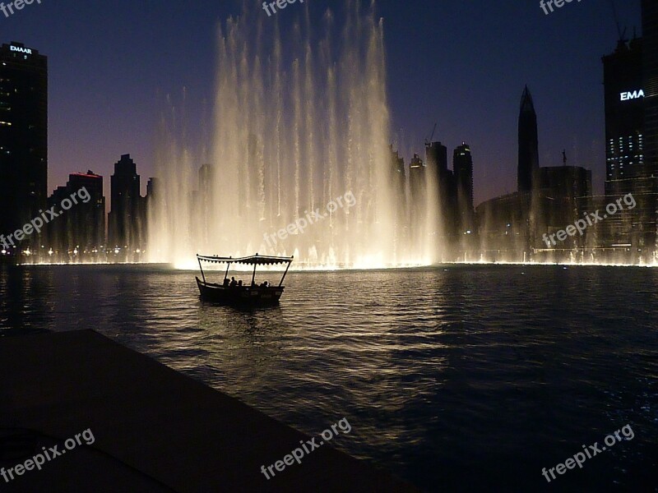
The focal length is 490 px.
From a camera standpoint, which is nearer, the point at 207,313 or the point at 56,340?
the point at 56,340

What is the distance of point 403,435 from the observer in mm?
9336

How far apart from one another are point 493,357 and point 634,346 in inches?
253

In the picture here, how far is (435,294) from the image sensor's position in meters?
38.3

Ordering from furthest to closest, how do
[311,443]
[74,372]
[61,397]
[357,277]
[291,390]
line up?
[357,277] → [291,390] → [74,372] → [61,397] → [311,443]

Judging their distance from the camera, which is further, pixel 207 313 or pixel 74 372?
pixel 207 313

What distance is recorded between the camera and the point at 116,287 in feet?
165

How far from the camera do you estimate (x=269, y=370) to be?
14.1m

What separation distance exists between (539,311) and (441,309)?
5.77 metres

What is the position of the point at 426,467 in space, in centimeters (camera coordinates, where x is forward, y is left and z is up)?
(805, -161, -367)

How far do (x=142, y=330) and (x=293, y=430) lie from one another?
17.5 metres

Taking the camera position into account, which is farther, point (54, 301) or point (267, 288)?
point (54, 301)

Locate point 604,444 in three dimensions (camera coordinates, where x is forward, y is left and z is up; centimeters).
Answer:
(917, -518, -373)

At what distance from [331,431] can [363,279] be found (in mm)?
41210

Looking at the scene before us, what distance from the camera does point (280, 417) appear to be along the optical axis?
33.0 feet

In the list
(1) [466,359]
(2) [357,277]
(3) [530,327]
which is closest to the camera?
(1) [466,359]

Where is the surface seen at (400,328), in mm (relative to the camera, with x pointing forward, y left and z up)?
(22016, -3255, -3701)

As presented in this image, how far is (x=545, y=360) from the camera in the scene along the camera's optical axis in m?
15.8

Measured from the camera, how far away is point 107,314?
29.0 metres

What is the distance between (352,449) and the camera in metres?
8.54

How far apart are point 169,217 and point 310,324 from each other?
59.5 meters

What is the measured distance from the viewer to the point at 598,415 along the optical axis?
34.9ft

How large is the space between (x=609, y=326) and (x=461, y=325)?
7.14m
